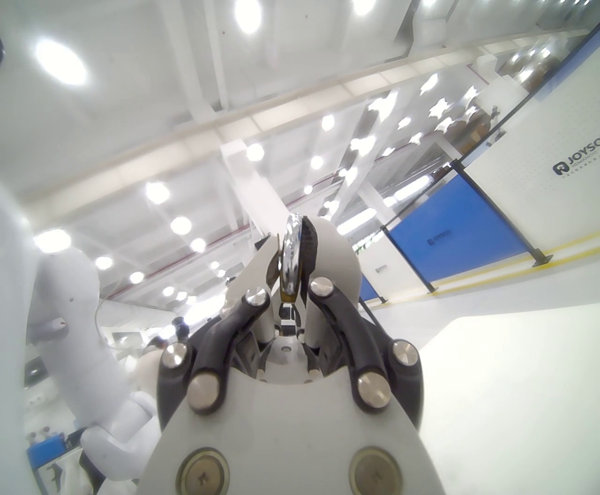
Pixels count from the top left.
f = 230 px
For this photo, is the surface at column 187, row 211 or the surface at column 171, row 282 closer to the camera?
surface at column 187, row 211
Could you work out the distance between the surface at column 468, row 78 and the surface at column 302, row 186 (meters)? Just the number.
3.80
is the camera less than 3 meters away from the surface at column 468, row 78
No.
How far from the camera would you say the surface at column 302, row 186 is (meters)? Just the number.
4.75
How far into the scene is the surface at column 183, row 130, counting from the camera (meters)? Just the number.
2.50
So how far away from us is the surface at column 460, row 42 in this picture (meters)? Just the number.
3.54
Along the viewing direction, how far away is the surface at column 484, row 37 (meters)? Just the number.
3.68
